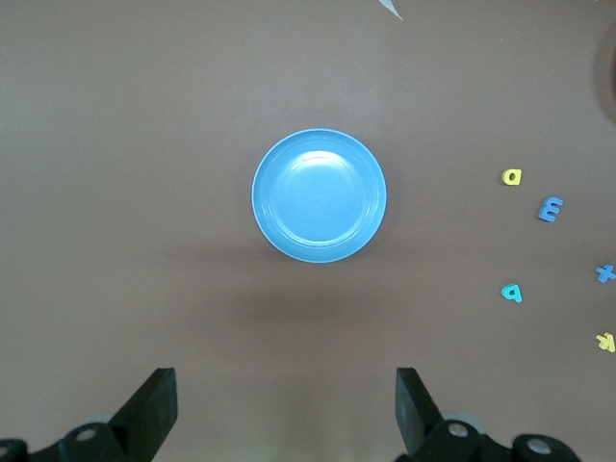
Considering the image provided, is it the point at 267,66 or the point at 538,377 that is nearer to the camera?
the point at 267,66

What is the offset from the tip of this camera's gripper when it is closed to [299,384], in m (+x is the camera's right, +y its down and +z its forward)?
(-0.009, 0.190, 0.464)

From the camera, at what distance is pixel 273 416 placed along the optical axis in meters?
0.639

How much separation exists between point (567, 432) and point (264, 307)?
1.883 feet

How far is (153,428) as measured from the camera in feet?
0.424

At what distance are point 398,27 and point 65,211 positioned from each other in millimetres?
572

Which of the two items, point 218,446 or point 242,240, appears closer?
point 242,240

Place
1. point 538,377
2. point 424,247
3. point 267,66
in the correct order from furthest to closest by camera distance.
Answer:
point 538,377, point 424,247, point 267,66

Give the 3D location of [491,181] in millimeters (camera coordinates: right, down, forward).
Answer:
(277, -83, 571)

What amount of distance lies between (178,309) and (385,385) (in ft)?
1.206

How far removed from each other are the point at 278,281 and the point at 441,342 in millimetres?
288

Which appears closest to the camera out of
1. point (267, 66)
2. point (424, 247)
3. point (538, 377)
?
point (267, 66)

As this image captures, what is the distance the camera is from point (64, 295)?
0.599 meters

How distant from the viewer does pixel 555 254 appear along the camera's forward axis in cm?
59.2

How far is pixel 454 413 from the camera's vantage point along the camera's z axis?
63.4 cm

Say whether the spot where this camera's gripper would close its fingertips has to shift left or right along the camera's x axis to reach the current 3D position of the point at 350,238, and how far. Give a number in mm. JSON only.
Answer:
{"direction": "right", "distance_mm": 71}

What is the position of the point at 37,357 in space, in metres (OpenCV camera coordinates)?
(-0.457, 0.204, 0.617)

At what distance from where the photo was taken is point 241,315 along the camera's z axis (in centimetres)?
60.6

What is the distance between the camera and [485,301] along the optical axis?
60.5cm

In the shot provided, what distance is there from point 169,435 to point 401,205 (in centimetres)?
55.7

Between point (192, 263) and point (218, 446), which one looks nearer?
point (192, 263)

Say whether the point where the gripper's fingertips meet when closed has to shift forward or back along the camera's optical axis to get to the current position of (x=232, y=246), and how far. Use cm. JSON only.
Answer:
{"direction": "forward", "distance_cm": 42.2}

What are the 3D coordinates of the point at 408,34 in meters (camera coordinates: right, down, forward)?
(0.140, -0.289, 0.533)

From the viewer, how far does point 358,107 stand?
1.805 ft

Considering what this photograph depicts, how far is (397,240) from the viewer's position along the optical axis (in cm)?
58.6

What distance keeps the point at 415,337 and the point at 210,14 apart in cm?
58.3

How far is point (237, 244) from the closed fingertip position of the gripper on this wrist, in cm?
43.7
